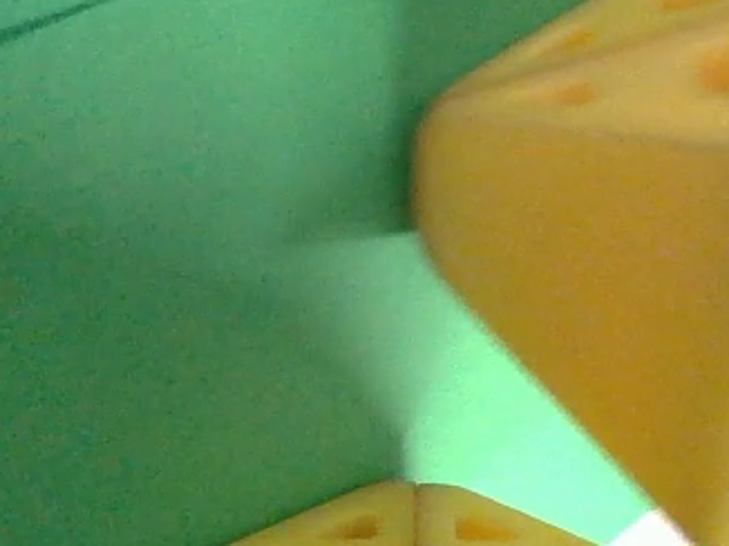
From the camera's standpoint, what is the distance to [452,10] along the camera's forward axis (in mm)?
74

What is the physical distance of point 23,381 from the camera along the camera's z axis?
66 mm

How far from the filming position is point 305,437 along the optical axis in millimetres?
84

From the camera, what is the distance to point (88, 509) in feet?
0.241

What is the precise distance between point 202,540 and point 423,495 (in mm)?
22

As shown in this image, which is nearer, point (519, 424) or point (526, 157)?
point (526, 157)

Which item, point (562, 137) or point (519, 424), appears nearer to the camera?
point (562, 137)

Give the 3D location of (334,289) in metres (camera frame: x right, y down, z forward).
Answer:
(-0.003, 0.001, 0.079)

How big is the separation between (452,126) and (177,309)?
0.086 feet

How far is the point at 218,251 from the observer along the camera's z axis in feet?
0.233

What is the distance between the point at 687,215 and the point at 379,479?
51mm

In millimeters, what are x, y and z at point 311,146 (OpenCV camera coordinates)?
(-4, -10, 72)

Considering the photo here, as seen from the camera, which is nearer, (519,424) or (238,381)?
(238,381)

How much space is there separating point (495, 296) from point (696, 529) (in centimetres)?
2.3

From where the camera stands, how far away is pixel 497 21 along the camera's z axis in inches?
3.05

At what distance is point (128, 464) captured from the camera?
0.242 ft

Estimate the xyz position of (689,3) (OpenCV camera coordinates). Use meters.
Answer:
(0.030, -0.025, 0.078)

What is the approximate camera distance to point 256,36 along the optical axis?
0.213ft

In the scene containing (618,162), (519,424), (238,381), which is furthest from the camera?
(519,424)

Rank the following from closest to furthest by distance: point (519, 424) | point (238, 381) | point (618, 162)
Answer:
1. point (618, 162)
2. point (238, 381)
3. point (519, 424)

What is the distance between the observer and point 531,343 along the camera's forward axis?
0.070 m
